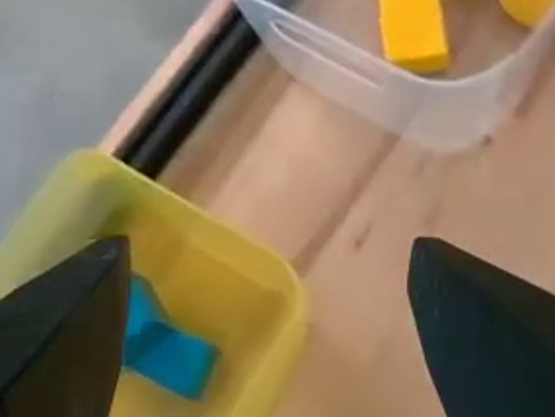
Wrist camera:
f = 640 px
depth at the yellow bin at pixel (249, 295) (cm) = 30.4
the point at (346, 0) compared to the point at (105, 277), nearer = point at (105, 277)
lens-to-point at (249, 151) distance (cm) = 33.0
